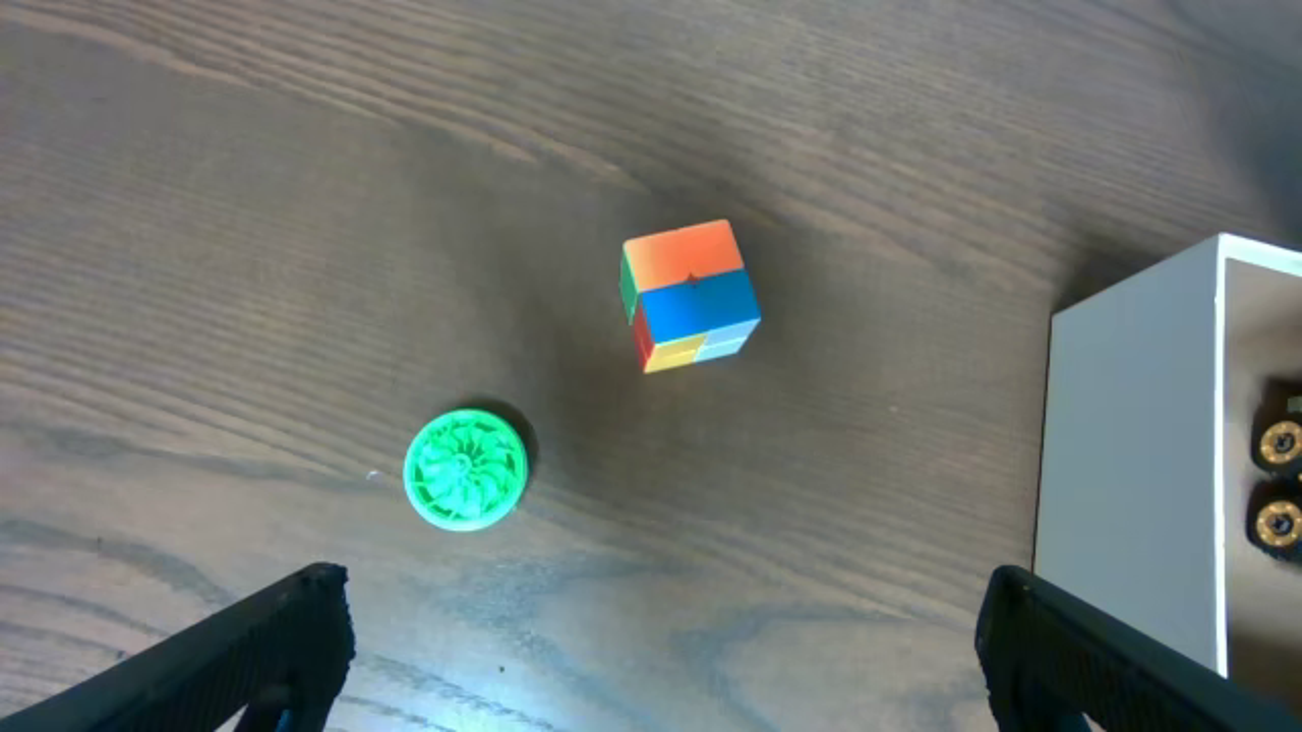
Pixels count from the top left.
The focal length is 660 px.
If the green round toy got shoved toward the multicoloured cube located at x=684, y=281, would it move to the right from the camera's view?
=> Yes
Turn the image upside down: which of the multicoloured cube located at x=684, y=281 or the green round toy would now appear higher?
=> The green round toy
In a horizontally flipped copy of this photo, is the multicoloured cube located at x=684, y=281 to the right or left of the green round toy?
=> Left
